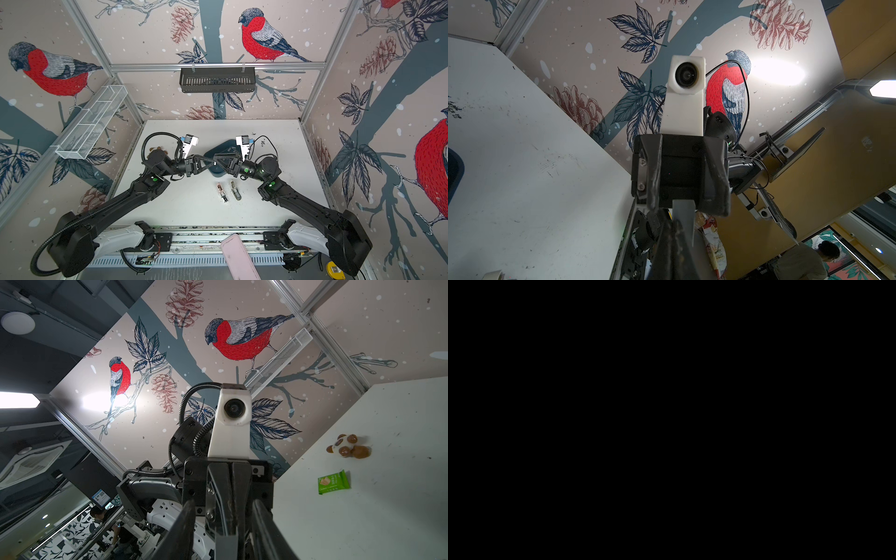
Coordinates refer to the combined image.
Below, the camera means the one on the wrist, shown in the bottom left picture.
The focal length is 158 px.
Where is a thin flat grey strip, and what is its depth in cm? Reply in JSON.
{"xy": [227, 546], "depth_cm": 8.7}
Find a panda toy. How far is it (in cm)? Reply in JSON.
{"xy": [348, 447], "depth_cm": 47.7}
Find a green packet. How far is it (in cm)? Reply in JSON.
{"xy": [334, 482], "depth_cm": 44.2}
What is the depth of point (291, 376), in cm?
71.2
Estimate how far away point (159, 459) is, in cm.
72.0
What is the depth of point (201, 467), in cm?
16.6
